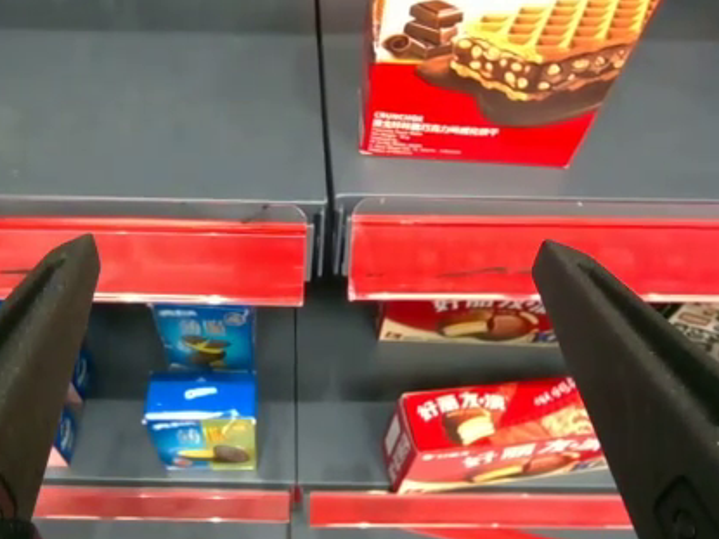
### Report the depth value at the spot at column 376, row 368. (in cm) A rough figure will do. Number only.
65

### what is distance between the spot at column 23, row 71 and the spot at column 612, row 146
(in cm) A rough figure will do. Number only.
31

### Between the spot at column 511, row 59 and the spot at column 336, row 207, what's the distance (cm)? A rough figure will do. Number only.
9

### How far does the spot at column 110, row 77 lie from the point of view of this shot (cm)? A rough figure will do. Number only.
29

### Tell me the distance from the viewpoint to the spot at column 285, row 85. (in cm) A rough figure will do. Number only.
30

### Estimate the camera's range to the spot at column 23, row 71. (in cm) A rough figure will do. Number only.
29

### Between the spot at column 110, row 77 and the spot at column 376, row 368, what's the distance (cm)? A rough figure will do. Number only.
45

